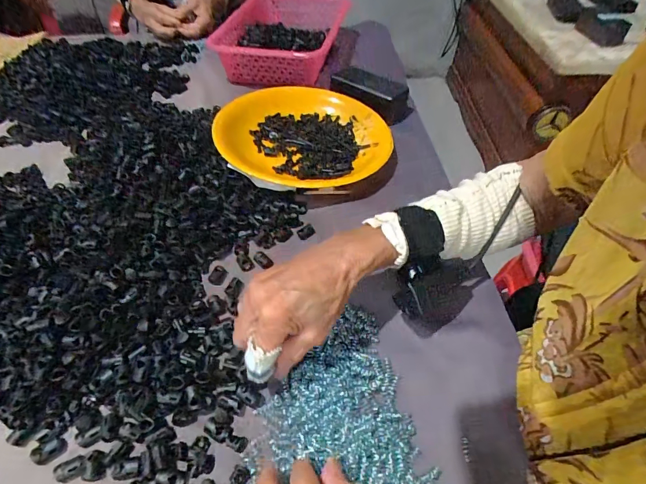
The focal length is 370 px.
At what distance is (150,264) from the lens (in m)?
0.385

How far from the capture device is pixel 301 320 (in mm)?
275

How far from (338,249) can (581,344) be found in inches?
6.90

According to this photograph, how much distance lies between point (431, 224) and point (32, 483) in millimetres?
374

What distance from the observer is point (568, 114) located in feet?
3.220

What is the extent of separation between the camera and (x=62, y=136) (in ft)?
1.946

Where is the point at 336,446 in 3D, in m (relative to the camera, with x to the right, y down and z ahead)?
(0.010, 0.157, 0.287)

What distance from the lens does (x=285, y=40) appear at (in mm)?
731

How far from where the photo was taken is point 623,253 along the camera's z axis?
225mm

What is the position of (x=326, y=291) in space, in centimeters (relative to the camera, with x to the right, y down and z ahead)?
(0.3, 3.7, 28.3)

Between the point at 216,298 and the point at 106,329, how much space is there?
102mm

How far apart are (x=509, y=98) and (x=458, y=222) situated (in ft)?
3.678

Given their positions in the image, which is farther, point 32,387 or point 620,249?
point 32,387

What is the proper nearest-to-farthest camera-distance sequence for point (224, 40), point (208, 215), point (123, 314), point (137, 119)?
point (123, 314)
point (208, 215)
point (137, 119)
point (224, 40)

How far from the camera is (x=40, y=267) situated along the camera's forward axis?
38.6cm

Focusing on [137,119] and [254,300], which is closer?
[254,300]

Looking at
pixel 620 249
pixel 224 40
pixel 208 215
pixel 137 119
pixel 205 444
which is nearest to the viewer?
pixel 620 249

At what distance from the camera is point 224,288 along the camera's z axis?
0.400 m

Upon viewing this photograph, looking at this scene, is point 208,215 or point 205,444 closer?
point 205,444

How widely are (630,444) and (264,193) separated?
1.328 feet

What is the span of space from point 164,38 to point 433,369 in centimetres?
88.2

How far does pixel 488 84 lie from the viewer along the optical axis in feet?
3.877

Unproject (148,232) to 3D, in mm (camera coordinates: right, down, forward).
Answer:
(-192, -10, 410)
